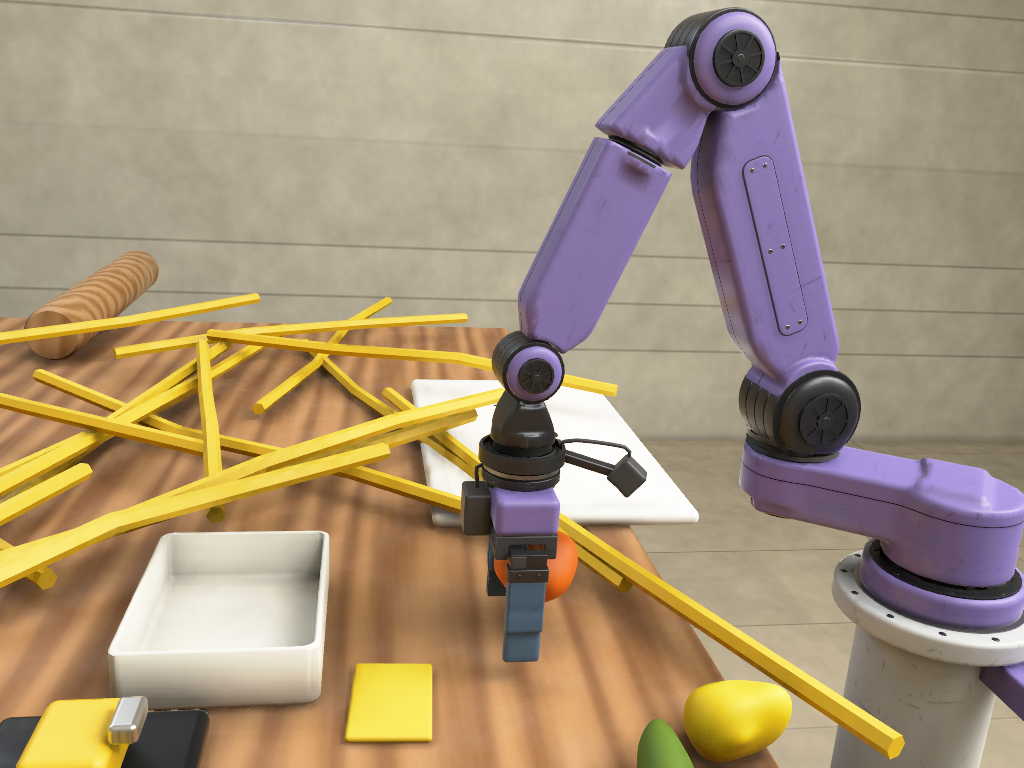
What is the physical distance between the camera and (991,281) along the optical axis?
4.089m

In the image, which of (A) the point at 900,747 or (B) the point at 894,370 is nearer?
(A) the point at 900,747

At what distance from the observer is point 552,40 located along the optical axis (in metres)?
3.529

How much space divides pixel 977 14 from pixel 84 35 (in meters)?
3.395

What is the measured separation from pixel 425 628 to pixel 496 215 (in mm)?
3000

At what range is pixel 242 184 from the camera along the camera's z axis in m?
3.513

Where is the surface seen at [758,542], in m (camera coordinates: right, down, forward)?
(0.826, 0.531, 3.142)

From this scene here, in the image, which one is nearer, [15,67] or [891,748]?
[891,748]

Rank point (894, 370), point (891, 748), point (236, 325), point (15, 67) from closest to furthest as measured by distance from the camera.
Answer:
point (891, 748)
point (236, 325)
point (15, 67)
point (894, 370)

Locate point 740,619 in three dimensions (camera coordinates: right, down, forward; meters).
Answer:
(0.646, 0.665, 2.650)

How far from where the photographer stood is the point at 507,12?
136.87 inches

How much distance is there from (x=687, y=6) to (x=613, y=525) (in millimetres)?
3037

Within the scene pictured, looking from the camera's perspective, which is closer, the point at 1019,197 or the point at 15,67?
the point at 15,67

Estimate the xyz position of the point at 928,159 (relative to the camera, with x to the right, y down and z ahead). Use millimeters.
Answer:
(1725, -930, 3885)

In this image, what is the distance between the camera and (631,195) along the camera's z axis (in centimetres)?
69.3

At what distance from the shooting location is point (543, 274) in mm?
697

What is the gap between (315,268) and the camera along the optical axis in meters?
3.642

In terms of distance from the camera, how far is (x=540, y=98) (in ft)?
11.756

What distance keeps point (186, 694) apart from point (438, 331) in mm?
1246

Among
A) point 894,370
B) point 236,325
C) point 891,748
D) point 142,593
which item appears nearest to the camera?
point 891,748

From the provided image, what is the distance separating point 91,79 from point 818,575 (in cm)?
300.2

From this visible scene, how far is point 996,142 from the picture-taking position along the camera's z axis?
3.908 metres

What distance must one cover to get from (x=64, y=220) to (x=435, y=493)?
9.826 feet
